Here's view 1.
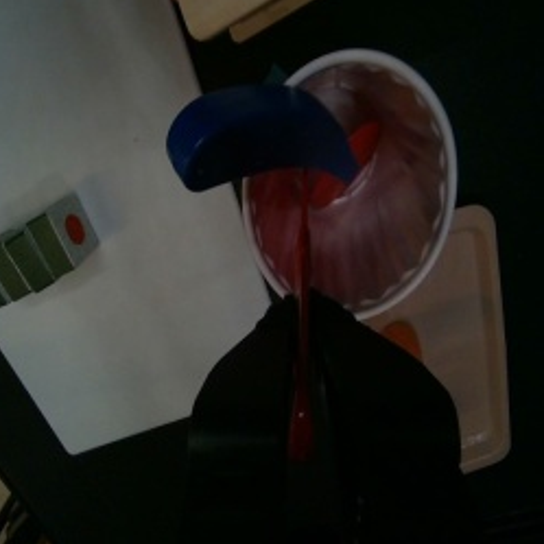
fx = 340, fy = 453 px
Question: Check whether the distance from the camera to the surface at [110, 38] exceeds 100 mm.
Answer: yes

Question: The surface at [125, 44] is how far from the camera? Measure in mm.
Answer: around 250 mm

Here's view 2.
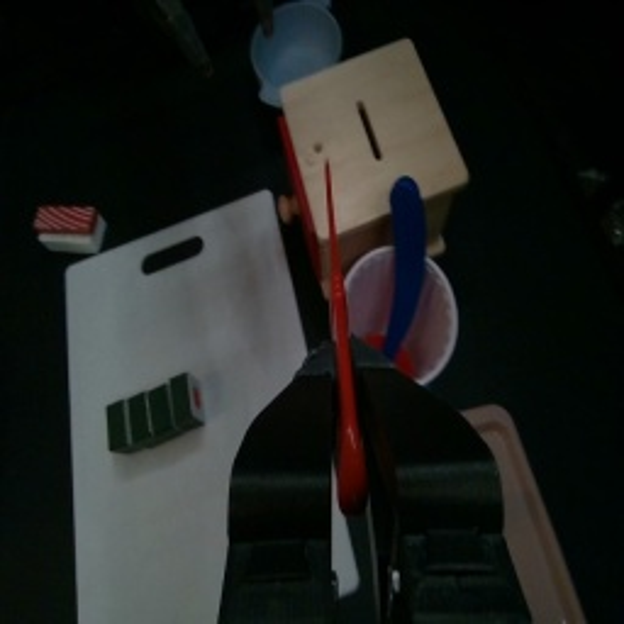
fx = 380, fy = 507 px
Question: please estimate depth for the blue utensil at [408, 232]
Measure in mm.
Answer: around 312 mm

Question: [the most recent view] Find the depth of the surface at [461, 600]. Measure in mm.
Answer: around 64 mm

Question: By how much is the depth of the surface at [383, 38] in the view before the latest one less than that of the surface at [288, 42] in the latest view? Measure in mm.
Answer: 296 mm

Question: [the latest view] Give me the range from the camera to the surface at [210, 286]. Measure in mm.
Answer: around 469 mm

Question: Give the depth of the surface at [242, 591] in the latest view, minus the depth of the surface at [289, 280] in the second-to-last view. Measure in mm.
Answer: -132 mm

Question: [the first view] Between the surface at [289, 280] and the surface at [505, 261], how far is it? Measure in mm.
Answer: around 217 mm

